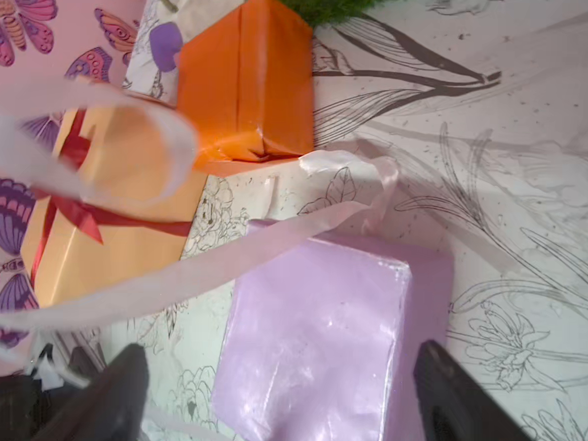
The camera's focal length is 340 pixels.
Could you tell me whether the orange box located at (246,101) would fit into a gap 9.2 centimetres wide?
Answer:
No.
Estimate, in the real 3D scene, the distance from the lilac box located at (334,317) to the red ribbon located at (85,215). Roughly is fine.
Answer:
27 centimetres.
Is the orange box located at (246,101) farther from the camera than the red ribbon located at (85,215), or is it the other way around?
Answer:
The red ribbon.
